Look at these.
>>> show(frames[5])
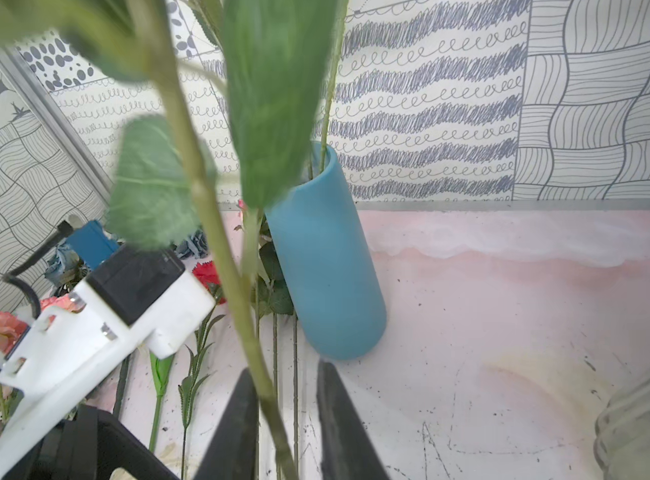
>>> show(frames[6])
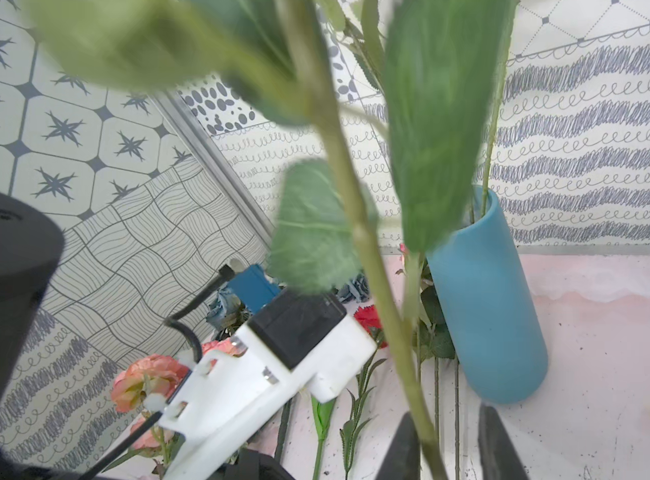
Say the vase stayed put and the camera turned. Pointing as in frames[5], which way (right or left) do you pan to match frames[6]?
Left.
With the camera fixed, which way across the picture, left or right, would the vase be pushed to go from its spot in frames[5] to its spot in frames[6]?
Right.
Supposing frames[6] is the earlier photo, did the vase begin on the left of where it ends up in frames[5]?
No.
